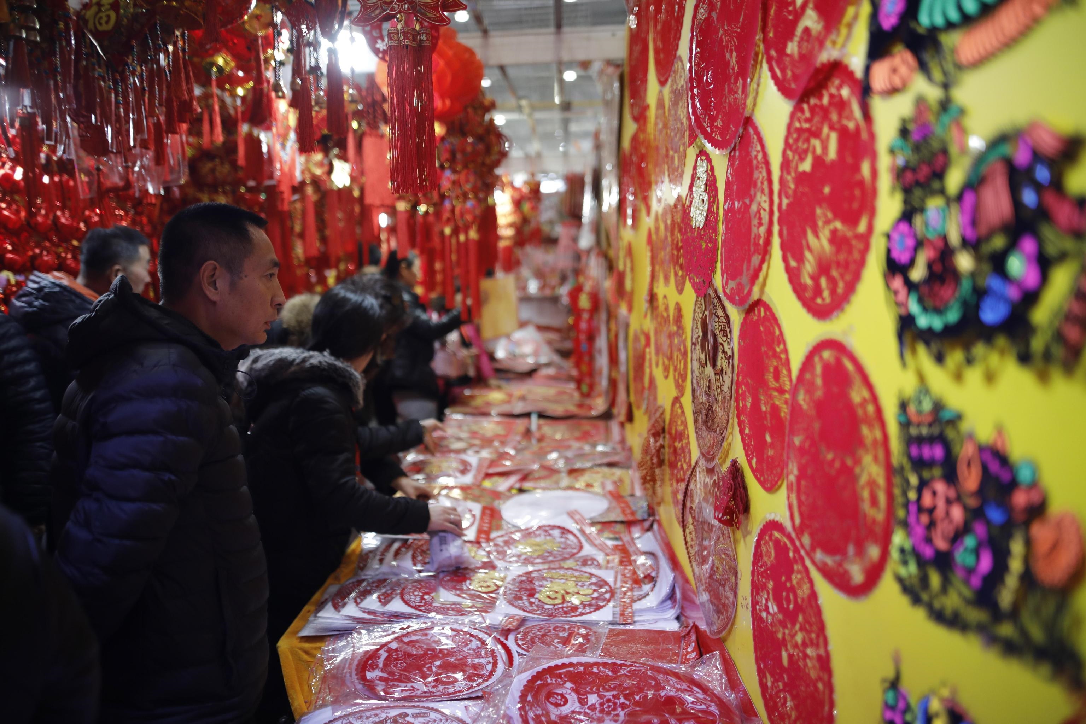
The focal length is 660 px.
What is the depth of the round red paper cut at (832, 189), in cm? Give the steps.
Edge pixels: (827, 73), (826, 318)
Real size ≈ 30.0 cm
Apparent size = √((827 − 826)² + (318 − 73)²) = 245 px
Distance from the camera = focal length × real size ÷ apparent size = 660 × 30.0 ÷ 245 = 80.8 cm
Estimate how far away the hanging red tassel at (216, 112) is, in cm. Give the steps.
Edge pixels: (216, 78), (216, 143)
Real size ≈ 25.6 cm
Apparent size = 143 − 78 = 65 px
Distance from the camera = focal length × real size ÷ apparent size = 660 × 25.6 ÷ 65 = 259.9 cm
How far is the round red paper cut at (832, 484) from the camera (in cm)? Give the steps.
Edge pixels: (832, 339), (847, 595)
Real size ≈ 30.8 cm
Apparent size = √((847 − 832)² + (595 − 339)²) = 256 px
Distance from the camera = focal length × real size ÷ apparent size = 660 × 30.8 ÷ 256 = 79.4 cm
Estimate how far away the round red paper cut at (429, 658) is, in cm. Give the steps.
Edge pixels: (356, 664), (504, 660)
Real size ≈ 30.1 cm
Apparent size = √((504 − 356)² + (664 − 660)²) = 148 px
Distance from the camera = focal length × real size ÷ apparent size = 660 × 30.1 ÷ 148 = 134.2 cm
